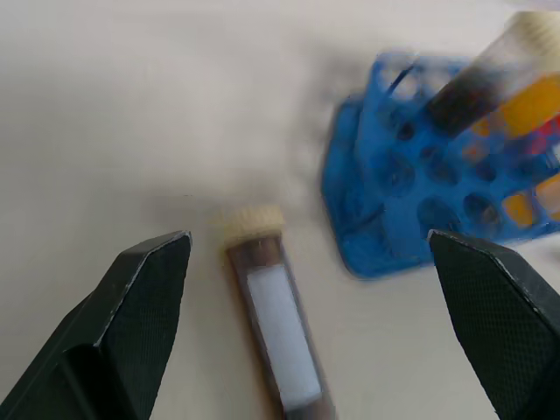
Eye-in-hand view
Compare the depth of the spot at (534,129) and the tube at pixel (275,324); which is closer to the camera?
The tube at pixel (275,324) is closer to the camera.

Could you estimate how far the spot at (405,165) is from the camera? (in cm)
That's 20.0 cm.

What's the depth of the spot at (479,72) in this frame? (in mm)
Around 181 mm.

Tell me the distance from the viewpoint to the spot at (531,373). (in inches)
2.4 in.

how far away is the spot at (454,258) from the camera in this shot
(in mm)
The depth is 88 mm.

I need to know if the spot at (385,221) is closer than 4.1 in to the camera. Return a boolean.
false

